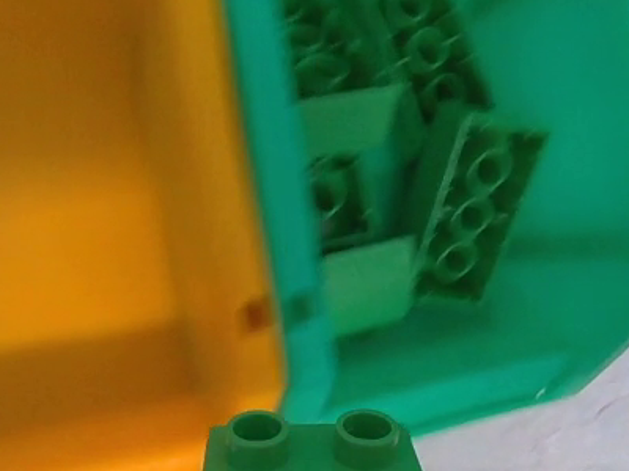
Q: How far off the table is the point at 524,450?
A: It's 0 mm up.
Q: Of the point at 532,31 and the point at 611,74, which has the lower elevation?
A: The point at 532,31 is lower.
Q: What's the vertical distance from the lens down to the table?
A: The camera is at 210 mm.
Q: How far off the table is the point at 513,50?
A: It's 29 mm up.
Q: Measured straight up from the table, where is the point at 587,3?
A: Its height is 62 mm.
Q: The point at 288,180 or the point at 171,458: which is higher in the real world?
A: It's the point at 288,180.
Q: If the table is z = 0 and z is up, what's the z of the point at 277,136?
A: Its height is 80 mm.
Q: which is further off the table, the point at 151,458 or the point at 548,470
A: The point at 151,458 is higher.
